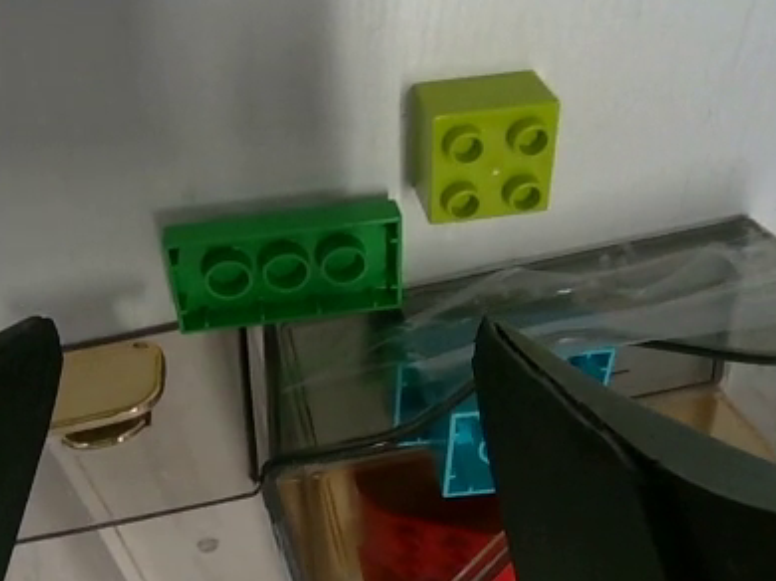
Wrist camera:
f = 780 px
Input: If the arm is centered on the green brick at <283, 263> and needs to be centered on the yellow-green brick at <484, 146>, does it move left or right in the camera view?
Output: right
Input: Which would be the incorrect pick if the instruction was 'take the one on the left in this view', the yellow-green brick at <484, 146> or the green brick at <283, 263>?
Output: the yellow-green brick
